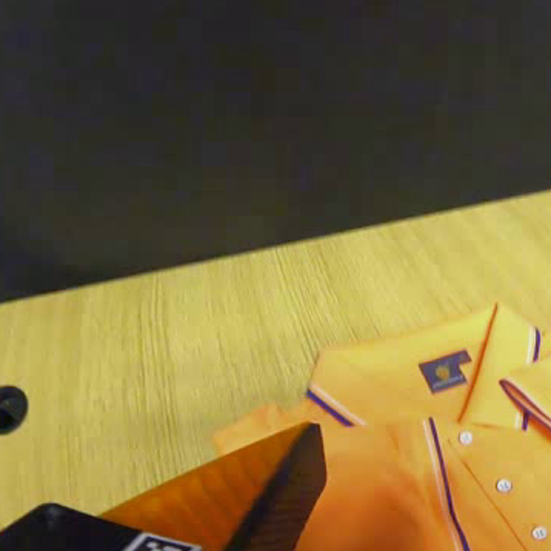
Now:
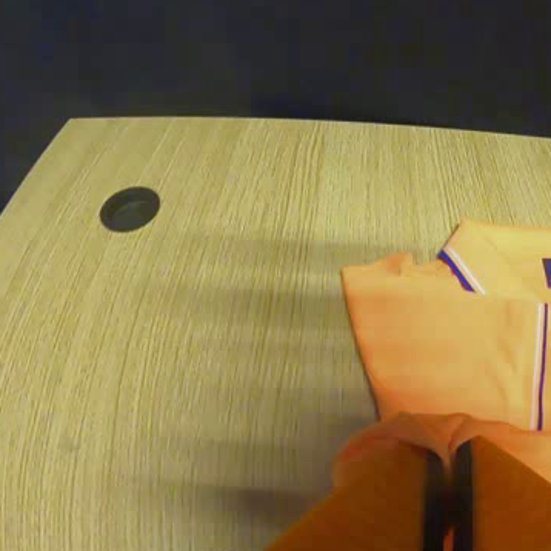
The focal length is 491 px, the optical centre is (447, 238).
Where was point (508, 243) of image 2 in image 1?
[375, 362]
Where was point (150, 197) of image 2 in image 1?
[17, 394]
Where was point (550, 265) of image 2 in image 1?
[428, 369]
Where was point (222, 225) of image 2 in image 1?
[89, 410]
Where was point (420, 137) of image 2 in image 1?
[258, 256]
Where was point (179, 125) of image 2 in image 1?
[25, 298]
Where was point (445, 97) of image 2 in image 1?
[268, 208]
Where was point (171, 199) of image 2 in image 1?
[36, 392]
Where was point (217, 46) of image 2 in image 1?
[28, 213]
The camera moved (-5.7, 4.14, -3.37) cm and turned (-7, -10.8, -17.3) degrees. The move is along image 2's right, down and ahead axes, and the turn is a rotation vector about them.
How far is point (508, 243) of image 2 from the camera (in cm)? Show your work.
Match in image 1: (375, 362)
Lens distortion: too large to triangulate
Estimated depth ≈ 40.6 cm
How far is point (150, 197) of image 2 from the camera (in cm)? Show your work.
Match in image 1: (17, 394)
Lens distortion: too large to triangulate
Estimated depth ≈ 38.7 cm
